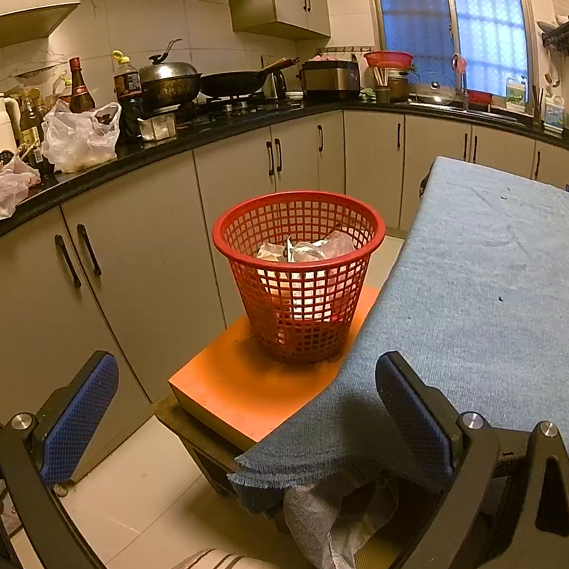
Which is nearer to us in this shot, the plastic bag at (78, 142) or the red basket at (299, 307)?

red basket

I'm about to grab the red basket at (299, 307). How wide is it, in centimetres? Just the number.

18.2

